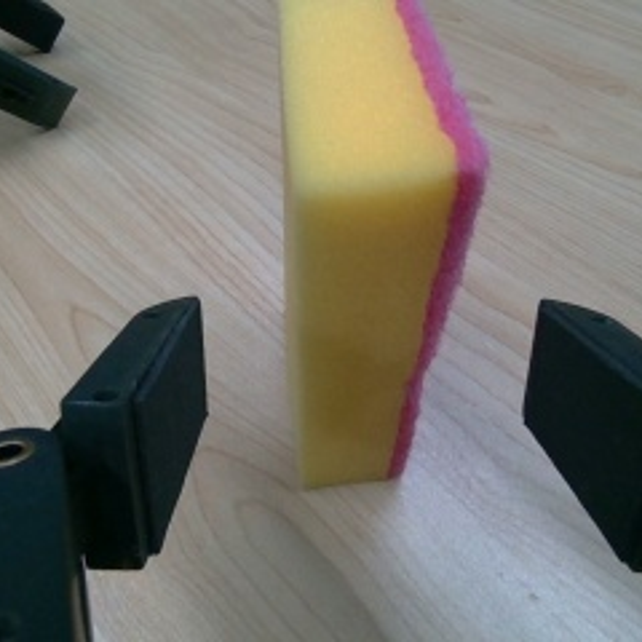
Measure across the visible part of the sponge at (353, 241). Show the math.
Physical span ≈ 3.0 cm
Opposite edges: (287, 243), (469, 239)
Apparent span = √((469 - 287)² + (243 - 239)²) = 182 px
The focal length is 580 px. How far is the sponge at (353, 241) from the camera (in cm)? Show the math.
Depth = focal length · physical span / apparent span = 580 · 3.0 / 182 = 9.6 cm
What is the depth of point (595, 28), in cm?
34.6
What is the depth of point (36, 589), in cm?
4.8
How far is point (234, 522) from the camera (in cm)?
16.1
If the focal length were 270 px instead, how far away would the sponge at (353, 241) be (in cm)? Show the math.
Depth = focal length · physical span / apparent span = 270 · 3.0 / 182 = 4.5 cm
